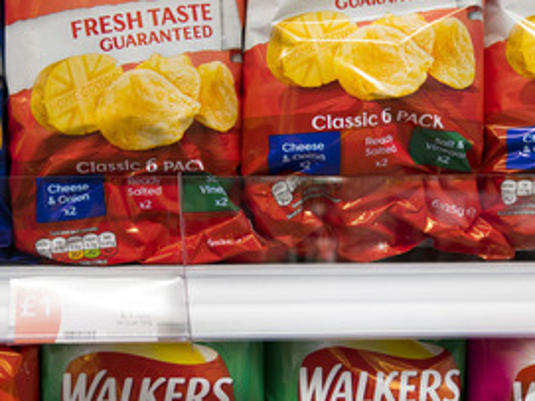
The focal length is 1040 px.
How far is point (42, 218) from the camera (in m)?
0.764
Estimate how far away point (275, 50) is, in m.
0.772
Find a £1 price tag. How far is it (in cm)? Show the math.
Location: (97, 309)
Opposite edges: (10, 309), (188, 309)
Apparent size = 188 - 10 = 178 px
Actual size ≈ 12.1 cm
Distance from the camera = focal length × actual size / apparent size = 1040 × 12.1 / 178 = 70.7 cm
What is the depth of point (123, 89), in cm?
75.5
